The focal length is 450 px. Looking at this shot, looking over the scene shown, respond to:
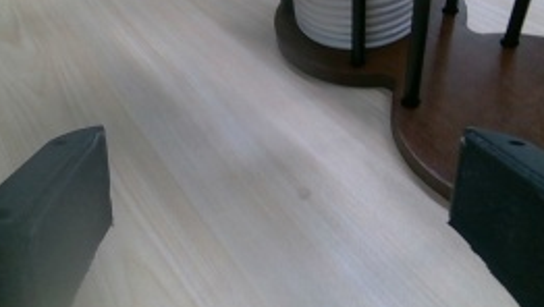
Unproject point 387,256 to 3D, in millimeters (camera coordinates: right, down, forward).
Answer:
(44, 39, 181)

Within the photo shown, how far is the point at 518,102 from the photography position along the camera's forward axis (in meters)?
0.206

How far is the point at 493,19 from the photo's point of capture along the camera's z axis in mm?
258

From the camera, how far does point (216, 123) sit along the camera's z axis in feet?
0.779

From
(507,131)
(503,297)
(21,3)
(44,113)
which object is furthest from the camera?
(21,3)

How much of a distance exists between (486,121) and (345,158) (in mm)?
62

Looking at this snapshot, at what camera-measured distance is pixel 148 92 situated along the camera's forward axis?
26.1cm

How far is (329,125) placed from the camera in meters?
0.226

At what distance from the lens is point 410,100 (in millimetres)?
210

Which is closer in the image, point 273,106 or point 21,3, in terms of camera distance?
point 273,106

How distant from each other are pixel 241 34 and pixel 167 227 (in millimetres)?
138

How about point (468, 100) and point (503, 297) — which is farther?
point (468, 100)

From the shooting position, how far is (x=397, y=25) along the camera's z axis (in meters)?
0.234

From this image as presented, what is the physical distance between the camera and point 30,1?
13.91 inches

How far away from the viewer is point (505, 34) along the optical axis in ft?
0.740

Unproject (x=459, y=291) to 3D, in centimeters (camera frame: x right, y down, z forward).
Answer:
(6.7, 4.9, 17.0)

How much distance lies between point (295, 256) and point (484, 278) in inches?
2.71

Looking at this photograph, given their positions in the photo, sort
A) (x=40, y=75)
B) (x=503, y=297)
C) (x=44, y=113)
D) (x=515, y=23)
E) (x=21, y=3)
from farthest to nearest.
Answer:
(x=21, y=3)
(x=40, y=75)
(x=44, y=113)
(x=515, y=23)
(x=503, y=297)

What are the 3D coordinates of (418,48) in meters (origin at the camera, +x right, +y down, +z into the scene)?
(0.060, -0.043, 0.187)

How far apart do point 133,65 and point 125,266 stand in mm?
138

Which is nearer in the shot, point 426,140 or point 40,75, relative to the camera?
point 426,140

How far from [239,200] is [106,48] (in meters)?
0.161

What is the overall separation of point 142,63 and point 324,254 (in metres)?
0.170
